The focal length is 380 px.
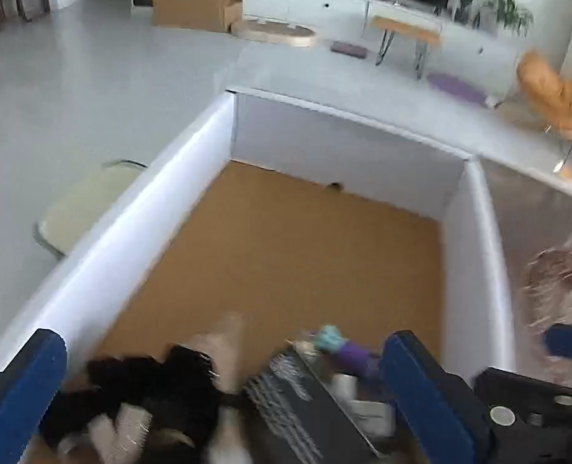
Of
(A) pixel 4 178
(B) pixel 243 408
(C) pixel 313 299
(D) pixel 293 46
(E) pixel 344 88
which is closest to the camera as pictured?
(B) pixel 243 408

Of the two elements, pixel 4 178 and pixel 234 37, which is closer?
pixel 4 178

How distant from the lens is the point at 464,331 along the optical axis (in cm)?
31.3

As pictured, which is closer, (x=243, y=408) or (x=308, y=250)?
(x=243, y=408)

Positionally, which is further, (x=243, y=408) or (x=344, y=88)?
(x=344, y=88)

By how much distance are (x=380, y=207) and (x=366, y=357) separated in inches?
8.69

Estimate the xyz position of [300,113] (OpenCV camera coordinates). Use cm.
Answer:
(2.0, -14.0, 44.2)

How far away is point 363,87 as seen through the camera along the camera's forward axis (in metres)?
2.159

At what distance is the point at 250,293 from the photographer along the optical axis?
1.206ft

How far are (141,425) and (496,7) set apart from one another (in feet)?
10.789

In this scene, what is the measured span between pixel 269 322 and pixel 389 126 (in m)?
0.261

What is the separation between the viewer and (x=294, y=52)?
7.991 ft

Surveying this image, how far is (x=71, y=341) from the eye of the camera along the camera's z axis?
272mm

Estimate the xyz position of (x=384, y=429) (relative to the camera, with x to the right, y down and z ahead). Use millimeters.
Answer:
(86, 159, 277)

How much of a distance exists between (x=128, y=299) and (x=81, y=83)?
2165 millimetres

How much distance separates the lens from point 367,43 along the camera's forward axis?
265.1cm

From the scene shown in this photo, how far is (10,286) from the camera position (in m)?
0.990

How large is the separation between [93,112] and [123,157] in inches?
19.27

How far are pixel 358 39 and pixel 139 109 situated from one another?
1802 mm

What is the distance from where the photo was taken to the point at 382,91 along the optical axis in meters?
2.162

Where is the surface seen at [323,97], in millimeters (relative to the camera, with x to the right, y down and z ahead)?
(221, -727, 1996)

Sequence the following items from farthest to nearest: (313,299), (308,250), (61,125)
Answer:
1. (61,125)
2. (308,250)
3. (313,299)

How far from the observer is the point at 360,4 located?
2.478 metres
